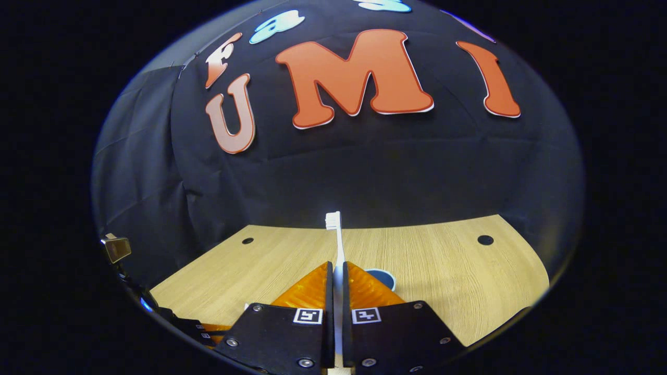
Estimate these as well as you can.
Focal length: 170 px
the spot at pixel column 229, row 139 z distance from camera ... 0.528 meters
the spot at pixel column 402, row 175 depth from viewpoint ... 0.433 meters
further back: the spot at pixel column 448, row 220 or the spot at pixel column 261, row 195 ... the spot at pixel column 261, row 195
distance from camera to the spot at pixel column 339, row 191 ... 0.524 meters
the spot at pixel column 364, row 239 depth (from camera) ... 0.514 meters
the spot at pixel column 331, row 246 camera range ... 0.501 meters
